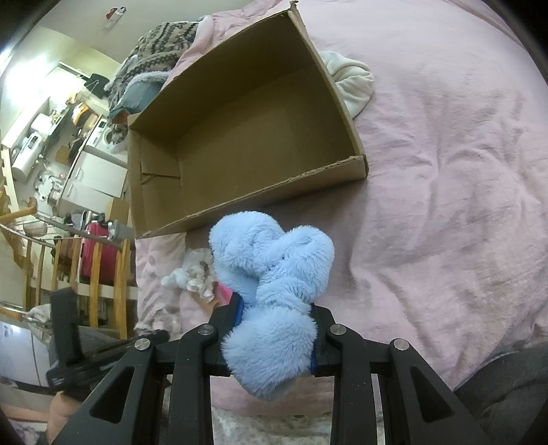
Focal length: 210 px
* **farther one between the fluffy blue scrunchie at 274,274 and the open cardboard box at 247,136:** open cardboard box
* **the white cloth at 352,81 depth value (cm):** 19.4
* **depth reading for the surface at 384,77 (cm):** 19.9
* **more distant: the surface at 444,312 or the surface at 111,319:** surface at 111,319
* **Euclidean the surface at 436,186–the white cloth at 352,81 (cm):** 16.1
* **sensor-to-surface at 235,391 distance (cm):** 16.8
